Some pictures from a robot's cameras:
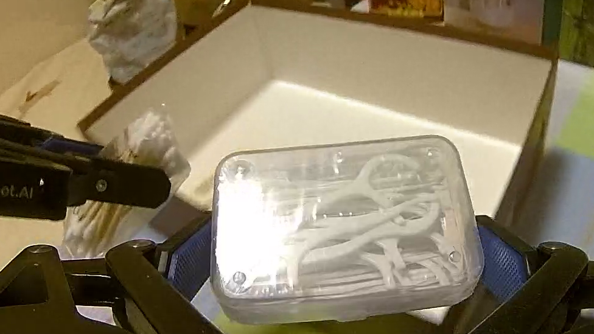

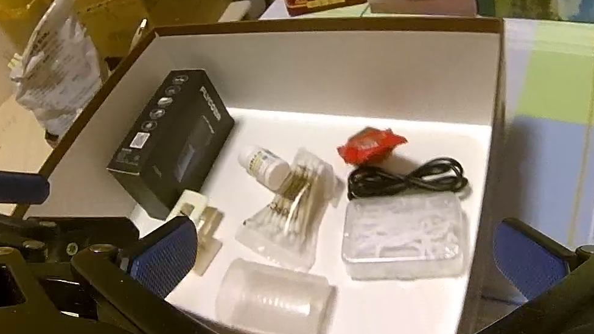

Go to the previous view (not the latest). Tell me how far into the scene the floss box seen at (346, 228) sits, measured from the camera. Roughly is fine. Depth: 12 centimetres.
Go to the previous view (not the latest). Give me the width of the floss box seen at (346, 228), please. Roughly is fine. Something like 7 centimetres.
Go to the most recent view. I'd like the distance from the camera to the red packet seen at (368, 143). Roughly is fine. 36 centimetres or so.
